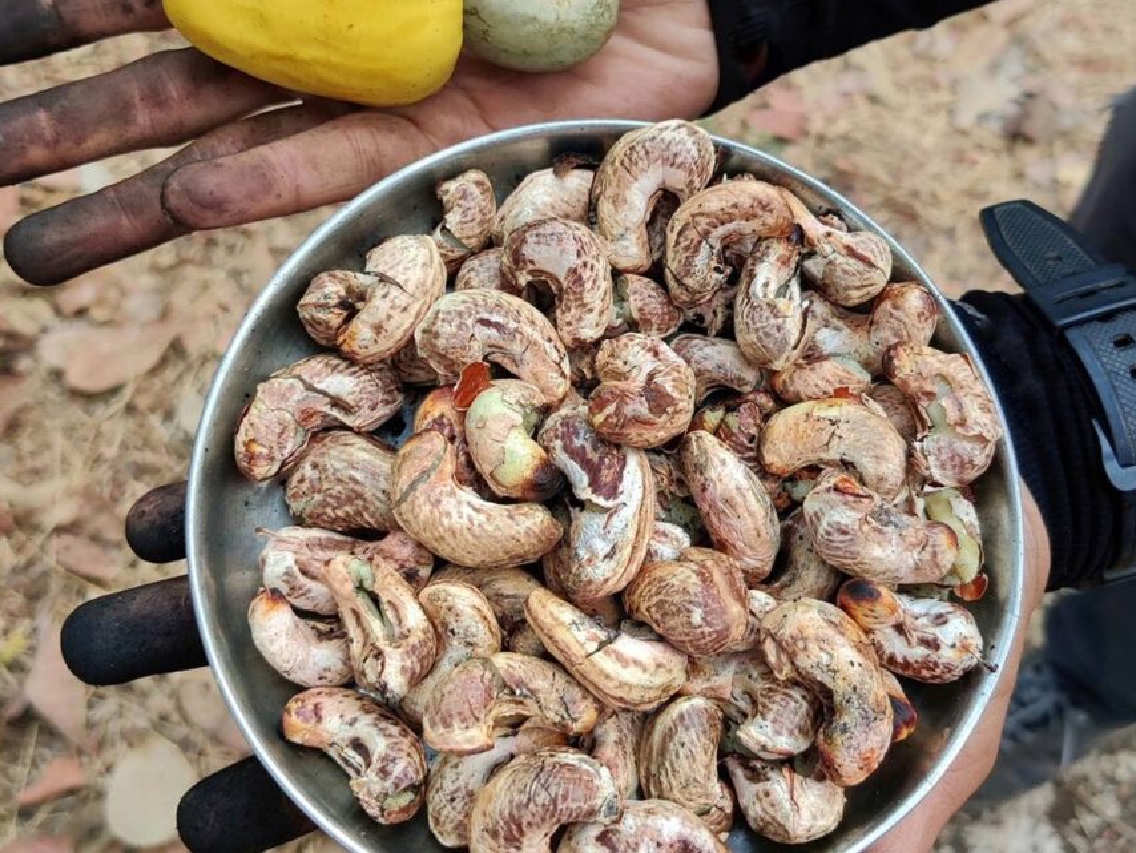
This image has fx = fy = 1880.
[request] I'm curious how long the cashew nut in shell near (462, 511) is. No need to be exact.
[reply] approximately 0.04 m
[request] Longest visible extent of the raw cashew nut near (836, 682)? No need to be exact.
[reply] approximately 0.04 m
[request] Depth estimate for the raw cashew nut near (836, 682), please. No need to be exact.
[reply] approximately 0.41 m
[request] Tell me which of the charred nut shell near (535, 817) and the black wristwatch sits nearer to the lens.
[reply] the charred nut shell
